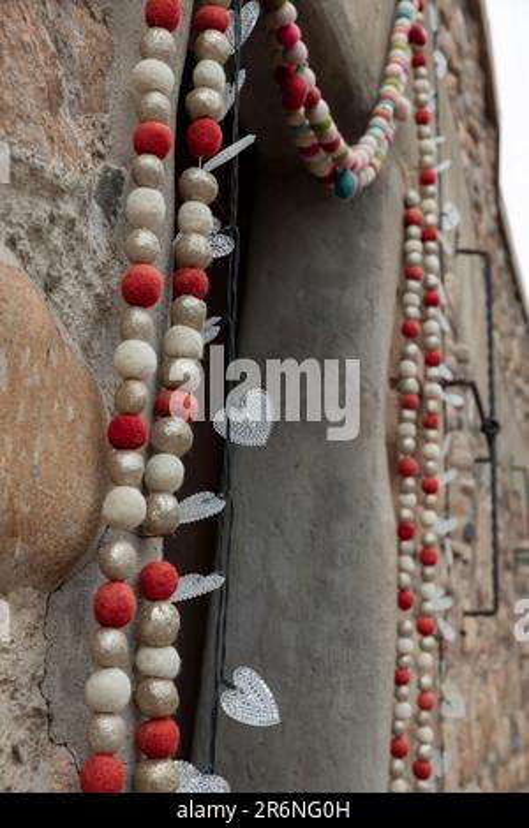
Am I right that the silver leaf ornament at pixel column 249, row 700 is wider than 2 centimeters? Yes or no?

Yes.

Could you tell me how long the black metal hook at pixel column 489, row 428 is in the real world? In cm, please. Round it. Answer in a sentence.

It comes to about 51 centimeters.

Determine whether the silver leaf ornament at pixel column 249, row 700 or the black metal hook at pixel column 489, row 428 is closer to the camera. Answer in a sentence.

The silver leaf ornament is closest.

